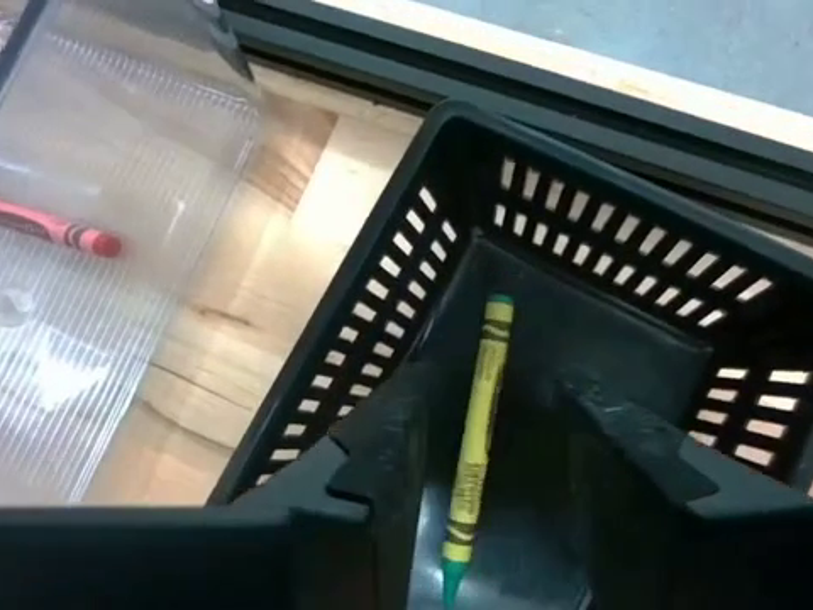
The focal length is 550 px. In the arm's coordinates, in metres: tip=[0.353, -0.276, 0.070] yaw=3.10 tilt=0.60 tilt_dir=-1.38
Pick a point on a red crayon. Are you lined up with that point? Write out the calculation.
Red crayon: pixel (16, 217)
Where the gripper would land, going straight down: (513, 409)
Gap right in the image: about -0.183 m
Gap up in the image: about 0.070 m
Image right, in the arm's axes = (cos(yaw), sin(yaw)) = (cos(3.10), sin(3.10)) = (-0.999, 0.042)
Image up, in the arm's axes = (-sin(yaw), cos(yaw)) = (-0.042, -0.999)
Move = gap right * image right + gap up * image up = -0.183 * (-0.999, 0.042) + 0.070 * (-0.042, -0.999) = (0.180, -0.078) m
New position = tip + move = (0.353, -0.276) + (0.180, -0.078) = (0.533, -0.354) m
Distance to move = sqrt(0.180^2 + (-0.078)^2) = 0.196 m
Lined up (within 0.02 m)? 0.196 >= 0.02, so no
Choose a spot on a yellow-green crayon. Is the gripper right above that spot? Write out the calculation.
Yellow-green crayon: pixel (476, 444)
Where the gripper would land, going straight down: (513, 409)
Gap right in the image: about -0.011 m
Gap up in the image: about -0.010 m
Image right, in the arm's axes = (cos(yaw), sin(yaw)) = (cos(3.10), sin(3.10)) = (-0.999, 0.042)
Image up, in the arm's axes = (-sin(yaw), cos(yaw)) = (-0.042, -0.999)
Move = gap right * image right + gap up * image up = -0.011 * (-0.999, 0.042) + (-0.010) * (-0.042, -0.999) = (0.011, 0.010) m
New position = tip + move = (0.353, -0.276) + (0.011, 0.010) = (0.364, -0.266) m
Distance to move = sqrt(0.011^2 + 0.010^2) = 0.015 m
Lined up (within 0.02 m)? 0.015 < 0.02, so yes
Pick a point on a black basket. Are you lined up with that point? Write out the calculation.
Black basket: pixel (586, 288)
Where the gripper would land, going straight down: (513, 409)
Gap right in the image: about 0.024 m
Gap up in the image: about 0.038 m
Image right, in the arm's axes = (cos(yaw), sin(yaw)) = (cos(3.10), sin(3.10)) = (-0.999, 0.042)
Image up, in the arm's axes = (-sin(yaw), cos(yaw)) = (-0.042, -0.999)
Move = gap right * image right + gap up * image up = 0.024 * (-0.999, 0.042) + 0.038 * (-0.042, -0.999) = (-0.026, -0.037) m
New position = tip + move = (0.353, -0.276) + (-0.026, -0.037) = (0.327, -0.313) m
Distance to move = sqrt((-0.026)^2 + (-0.037)^2) = 0.045 m
Lined up (within 0.02 m)? 0.045 >= 0.02, so no
